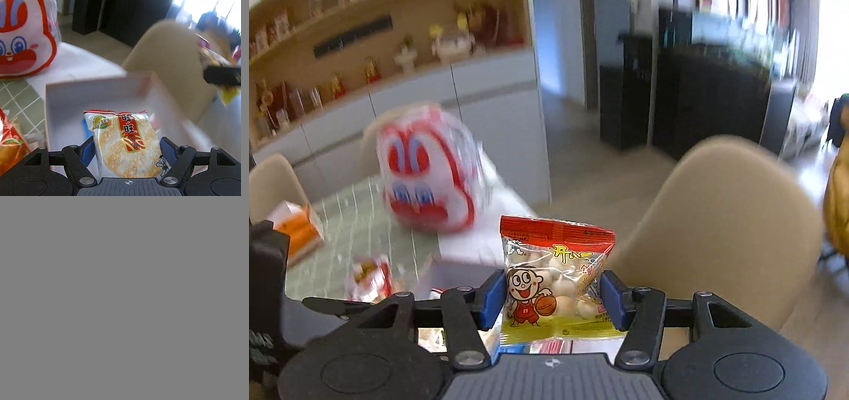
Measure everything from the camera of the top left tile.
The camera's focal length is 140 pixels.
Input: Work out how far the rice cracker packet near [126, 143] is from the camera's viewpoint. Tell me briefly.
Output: About 13 cm from the camera.
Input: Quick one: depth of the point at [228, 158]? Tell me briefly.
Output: I'd say 6 cm.
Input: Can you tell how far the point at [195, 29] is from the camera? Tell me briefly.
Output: About 48 cm.
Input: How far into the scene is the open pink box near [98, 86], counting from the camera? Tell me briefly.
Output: I'd say 23 cm.
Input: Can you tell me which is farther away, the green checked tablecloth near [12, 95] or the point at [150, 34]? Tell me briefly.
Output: The point at [150, 34] is further away.
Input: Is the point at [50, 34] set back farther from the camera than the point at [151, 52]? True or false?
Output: false
